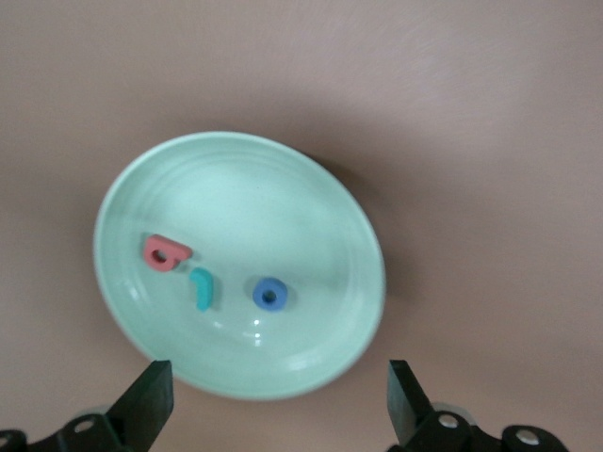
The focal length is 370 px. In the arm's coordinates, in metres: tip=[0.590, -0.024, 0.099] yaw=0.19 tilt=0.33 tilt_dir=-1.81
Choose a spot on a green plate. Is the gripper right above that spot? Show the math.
Green plate: at (311, 188)
Going straight down, the gripper lands at: (309, 263)
Gap right in the image: about 0.002 m
Gap up in the image: about 0.055 m
Image right, in the arm's axes = (cos(yaw), sin(yaw)) = (cos(0.19), sin(0.19)) = (0.982, 0.189)
Image up, in the arm's axes = (-sin(yaw), cos(yaw)) = (-0.189, 0.982)
Move = gap right * image right + gap up * image up = 0.002 * (0.982, 0.189) + 0.055 * (-0.189, 0.982) = (-0.008, 0.054) m
Goal = tip + move = (0.590, -0.024) + (-0.008, 0.054) = (0.582, 0.030) m
Distance to move = sqrt((-0.008)^2 + 0.054^2) = 0.055 m
Lined up (within 0.02 m)? 0.055 >= 0.02, so no
